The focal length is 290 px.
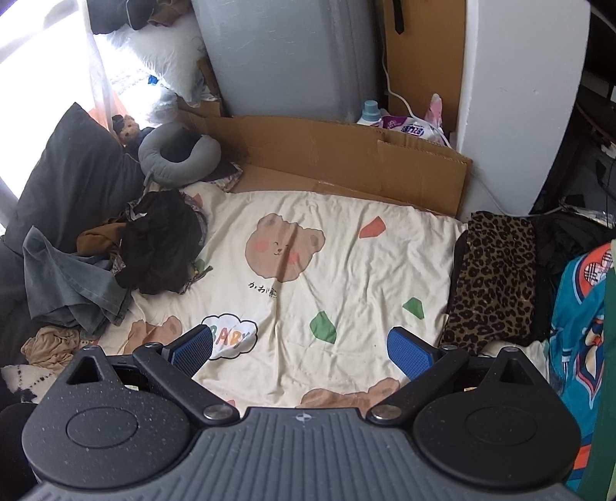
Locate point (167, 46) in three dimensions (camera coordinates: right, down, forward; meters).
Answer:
(-0.434, -0.678, 0.634)

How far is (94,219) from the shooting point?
2.457 feet

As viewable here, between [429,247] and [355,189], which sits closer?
[429,247]

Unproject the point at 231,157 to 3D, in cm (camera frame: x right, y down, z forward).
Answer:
(-27.7, -39.4, 101.3)

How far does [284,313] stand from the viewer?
2.157 ft

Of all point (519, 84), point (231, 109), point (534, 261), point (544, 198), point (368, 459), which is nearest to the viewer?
point (368, 459)

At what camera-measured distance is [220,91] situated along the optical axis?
827mm

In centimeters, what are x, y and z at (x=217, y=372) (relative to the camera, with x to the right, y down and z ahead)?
(-19.8, 24.8, 59.6)

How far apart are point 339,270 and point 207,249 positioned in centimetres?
37.6

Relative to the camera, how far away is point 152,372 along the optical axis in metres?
0.071

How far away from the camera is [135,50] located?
63.6 centimetres

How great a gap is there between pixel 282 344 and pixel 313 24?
2.528 ft

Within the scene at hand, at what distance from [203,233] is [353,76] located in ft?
2.061

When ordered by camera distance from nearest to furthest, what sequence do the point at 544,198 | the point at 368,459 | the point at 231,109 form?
1. the point at 368,459
2. the point at 544,198
3. the point at 231,109

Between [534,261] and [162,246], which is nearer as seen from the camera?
[534,261]

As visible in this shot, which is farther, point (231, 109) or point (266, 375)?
point (231, 109)

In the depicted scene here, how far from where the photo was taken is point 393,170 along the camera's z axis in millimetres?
704

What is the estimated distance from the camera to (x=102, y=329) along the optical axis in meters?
0.701

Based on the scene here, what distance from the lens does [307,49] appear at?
59.4cm

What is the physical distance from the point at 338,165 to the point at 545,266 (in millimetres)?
649

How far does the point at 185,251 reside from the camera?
747 millimetres

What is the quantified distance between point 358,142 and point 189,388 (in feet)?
2.479

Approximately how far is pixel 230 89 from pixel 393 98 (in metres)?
0.523
